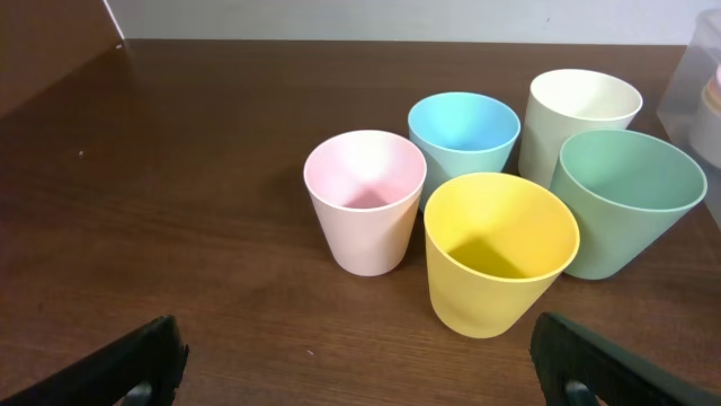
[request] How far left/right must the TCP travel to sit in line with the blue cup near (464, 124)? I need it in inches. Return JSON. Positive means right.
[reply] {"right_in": 3.2}
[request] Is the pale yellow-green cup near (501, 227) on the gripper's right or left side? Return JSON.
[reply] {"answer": "right"}
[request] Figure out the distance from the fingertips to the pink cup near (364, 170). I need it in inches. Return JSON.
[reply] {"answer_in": 7.2}
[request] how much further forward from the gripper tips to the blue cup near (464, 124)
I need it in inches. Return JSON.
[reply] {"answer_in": 8.7}
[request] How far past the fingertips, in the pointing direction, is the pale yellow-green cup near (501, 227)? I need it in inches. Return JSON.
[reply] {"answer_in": 5.2}
